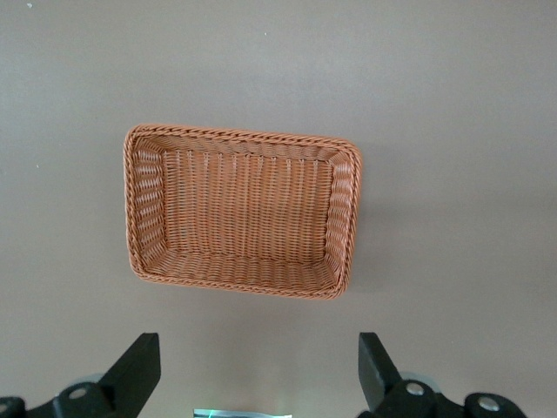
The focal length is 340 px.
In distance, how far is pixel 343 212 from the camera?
49.8 cm

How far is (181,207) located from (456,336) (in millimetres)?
528

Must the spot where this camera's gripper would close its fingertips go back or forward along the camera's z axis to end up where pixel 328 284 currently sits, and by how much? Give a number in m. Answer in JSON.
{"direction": "forward", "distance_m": 0.356}

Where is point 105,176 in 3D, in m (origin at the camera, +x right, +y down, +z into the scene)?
(-0.291, -0.060, 0.556)

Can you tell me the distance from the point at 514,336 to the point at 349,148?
1.507 feet

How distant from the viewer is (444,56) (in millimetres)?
481

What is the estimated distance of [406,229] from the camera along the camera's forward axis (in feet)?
1.801

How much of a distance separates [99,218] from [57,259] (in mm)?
119

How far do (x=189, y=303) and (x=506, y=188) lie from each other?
0.559 metres

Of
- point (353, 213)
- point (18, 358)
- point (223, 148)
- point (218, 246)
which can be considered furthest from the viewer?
point (18, 358)

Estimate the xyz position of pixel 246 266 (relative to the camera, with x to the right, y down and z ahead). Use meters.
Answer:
(-0.057, 0.088, 0.558)

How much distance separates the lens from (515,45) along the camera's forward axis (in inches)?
18.60

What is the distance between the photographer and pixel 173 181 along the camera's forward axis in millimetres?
548

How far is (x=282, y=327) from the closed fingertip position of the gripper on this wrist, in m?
0.461

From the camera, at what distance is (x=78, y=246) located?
0.590 metres

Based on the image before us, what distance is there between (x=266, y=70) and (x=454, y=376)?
62.3cm

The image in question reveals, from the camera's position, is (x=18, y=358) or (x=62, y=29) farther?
(x=18, y=358)

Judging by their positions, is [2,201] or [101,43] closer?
[101,43]

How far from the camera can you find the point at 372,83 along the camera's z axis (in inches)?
19.52

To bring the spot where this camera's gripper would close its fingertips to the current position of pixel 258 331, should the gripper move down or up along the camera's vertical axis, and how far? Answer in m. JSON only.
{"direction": "down", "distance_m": 0.151}

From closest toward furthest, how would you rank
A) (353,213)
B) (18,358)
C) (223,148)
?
(353,213) → (223,148) → (18,358)

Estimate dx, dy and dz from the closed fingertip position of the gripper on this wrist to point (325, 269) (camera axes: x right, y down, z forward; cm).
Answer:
(8.2, 3.1, 38.8)

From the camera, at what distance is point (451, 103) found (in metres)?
0.497

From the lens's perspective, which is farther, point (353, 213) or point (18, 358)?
point (18, 358)

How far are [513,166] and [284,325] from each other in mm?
454

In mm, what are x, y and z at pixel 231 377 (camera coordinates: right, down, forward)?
(-93, 312, 636)

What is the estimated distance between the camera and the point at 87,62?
0.514 metres
